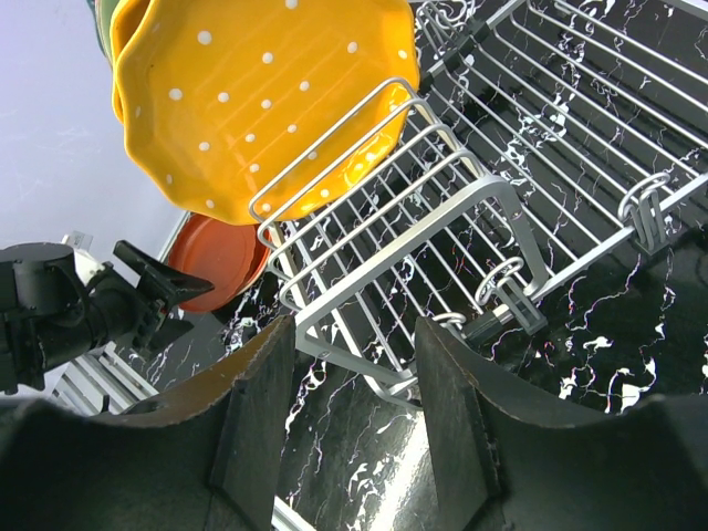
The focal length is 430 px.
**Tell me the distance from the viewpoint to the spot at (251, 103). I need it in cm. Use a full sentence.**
The spot at (251, 103) has a depth from the camera of 27.8 centimeters.

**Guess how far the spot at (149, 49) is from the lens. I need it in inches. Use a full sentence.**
Seen from the camera, the spot at (149, 49) lies at a depth of 8.8 inches.

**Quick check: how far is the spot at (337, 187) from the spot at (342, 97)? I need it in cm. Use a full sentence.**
distance from the spot at (337, 187) to the spot at (342, 97) is roughly 7.6 centimeters

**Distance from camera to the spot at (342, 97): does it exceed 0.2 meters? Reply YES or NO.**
YES

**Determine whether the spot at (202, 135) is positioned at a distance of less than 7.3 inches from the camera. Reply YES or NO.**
NO

